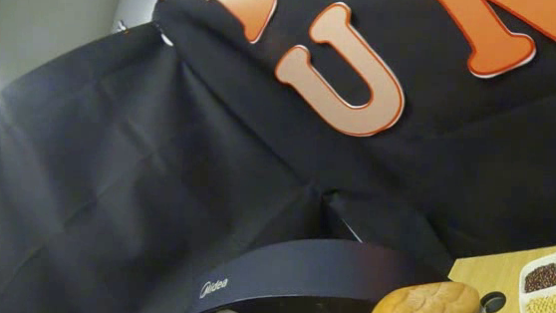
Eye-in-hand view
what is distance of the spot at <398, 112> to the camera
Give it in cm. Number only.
67.8
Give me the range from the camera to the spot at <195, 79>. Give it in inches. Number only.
46.6
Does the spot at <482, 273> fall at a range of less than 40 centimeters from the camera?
No.
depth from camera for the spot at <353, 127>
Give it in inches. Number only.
32.4
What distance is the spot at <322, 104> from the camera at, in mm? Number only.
847
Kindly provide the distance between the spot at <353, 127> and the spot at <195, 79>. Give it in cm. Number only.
68.5
